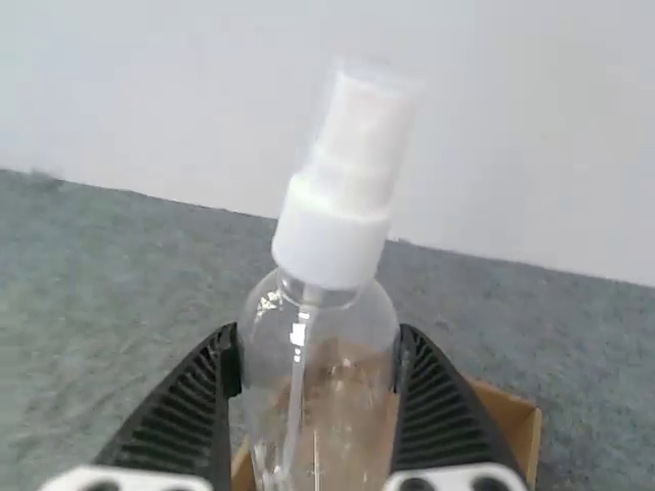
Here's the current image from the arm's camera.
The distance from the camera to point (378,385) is 12.6 centimeters.
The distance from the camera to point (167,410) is 9.2 centimeters.
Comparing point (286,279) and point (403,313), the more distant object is point (403,313).
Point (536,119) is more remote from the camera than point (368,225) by 33.0 centimeters.
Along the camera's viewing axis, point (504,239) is 53.4 centimeters out.
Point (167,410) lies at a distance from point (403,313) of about 36.8 centimeters.
